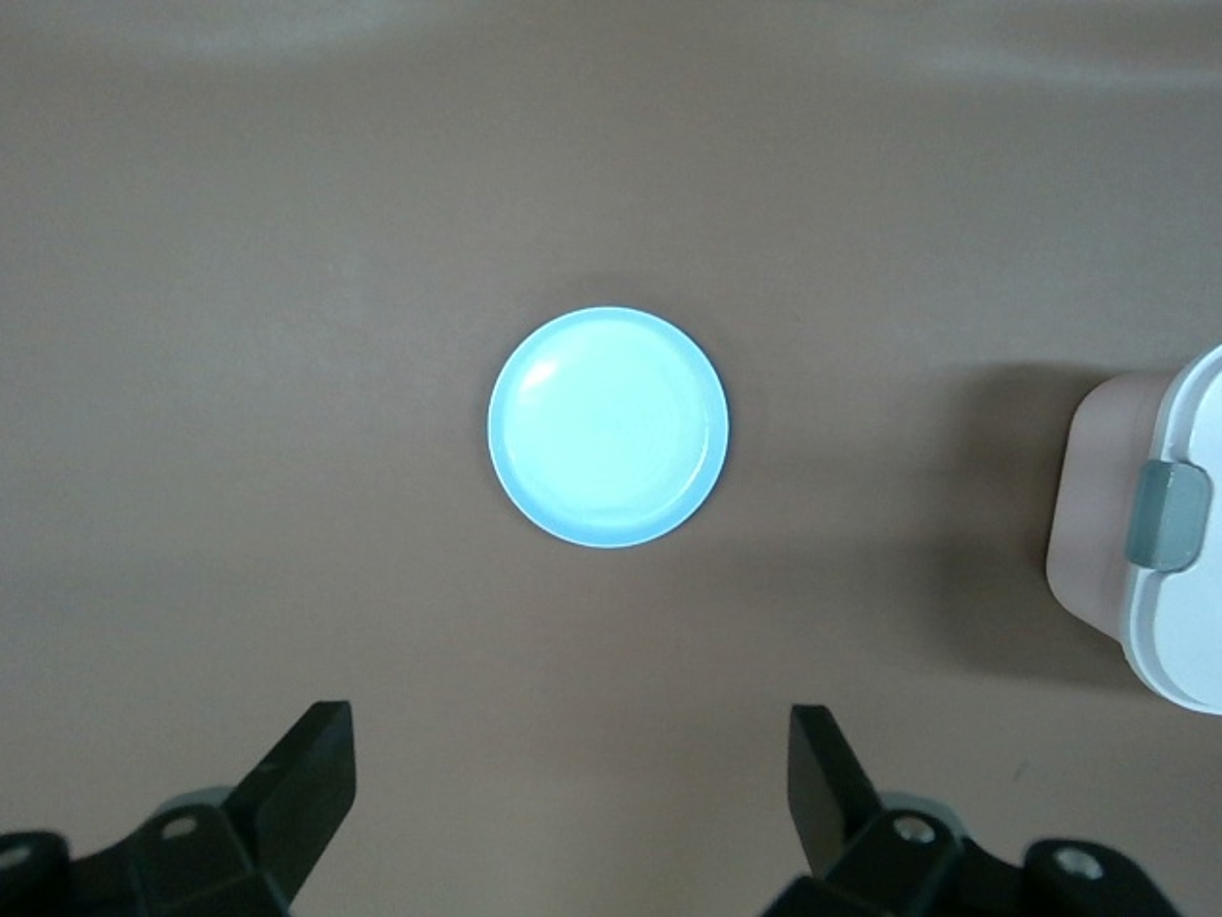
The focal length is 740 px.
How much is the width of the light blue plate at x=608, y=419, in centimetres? Around 18.5 cm across.
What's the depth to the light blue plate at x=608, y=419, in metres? Estimated at 0.585 m.
